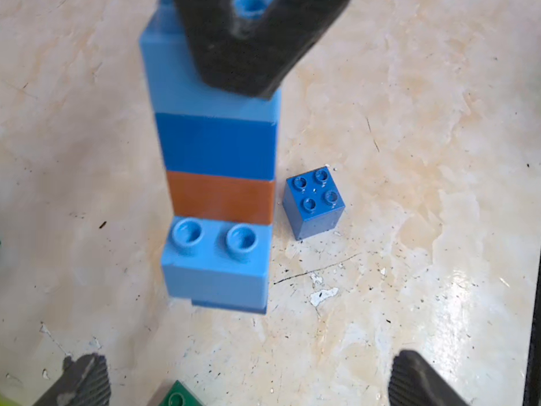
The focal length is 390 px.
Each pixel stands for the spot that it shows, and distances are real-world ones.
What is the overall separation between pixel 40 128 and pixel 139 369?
0.679 ft

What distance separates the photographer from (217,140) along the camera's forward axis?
0.095 m

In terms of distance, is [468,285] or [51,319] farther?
[468,285]

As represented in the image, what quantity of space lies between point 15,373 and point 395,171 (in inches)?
11.98

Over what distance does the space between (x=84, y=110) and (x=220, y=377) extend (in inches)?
9.29

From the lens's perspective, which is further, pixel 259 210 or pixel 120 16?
pixel 120 16

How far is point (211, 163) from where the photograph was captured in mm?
101

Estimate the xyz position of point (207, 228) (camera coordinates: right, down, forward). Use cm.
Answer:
(-1.9, 0.7, 11.6)

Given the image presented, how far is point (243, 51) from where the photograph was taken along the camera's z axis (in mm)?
72

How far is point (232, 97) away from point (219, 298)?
0.201 ft

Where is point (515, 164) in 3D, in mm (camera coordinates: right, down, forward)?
(204, -32, 340)

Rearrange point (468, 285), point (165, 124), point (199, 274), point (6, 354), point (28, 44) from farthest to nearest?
point (28, 44) > point (468, 285) > point (6, 354) > point (199, 274) > point (165, 124)

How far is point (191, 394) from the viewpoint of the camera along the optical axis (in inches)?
9.31

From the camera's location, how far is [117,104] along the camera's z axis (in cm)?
33.4

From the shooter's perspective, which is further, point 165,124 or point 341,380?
point 341,380

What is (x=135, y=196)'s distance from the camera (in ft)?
0.989

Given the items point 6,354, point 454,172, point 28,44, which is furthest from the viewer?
point 28,44

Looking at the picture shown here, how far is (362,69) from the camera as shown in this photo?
0.371 metres

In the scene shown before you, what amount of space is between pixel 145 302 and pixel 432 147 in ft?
0.850

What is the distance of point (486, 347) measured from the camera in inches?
11.03

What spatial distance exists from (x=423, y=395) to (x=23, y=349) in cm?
26.1

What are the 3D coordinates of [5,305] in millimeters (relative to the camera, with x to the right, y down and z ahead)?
(-183, 65, 263)

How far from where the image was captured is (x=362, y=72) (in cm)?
36.9
